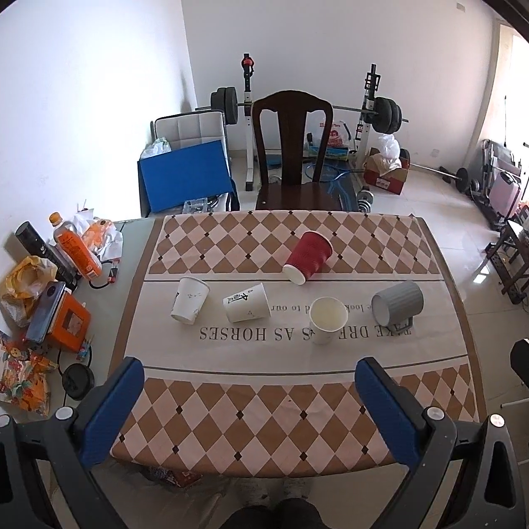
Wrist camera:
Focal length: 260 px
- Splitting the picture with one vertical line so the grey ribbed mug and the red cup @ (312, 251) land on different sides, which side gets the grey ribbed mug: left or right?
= right
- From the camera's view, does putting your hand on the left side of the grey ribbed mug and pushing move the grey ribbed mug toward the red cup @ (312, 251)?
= no
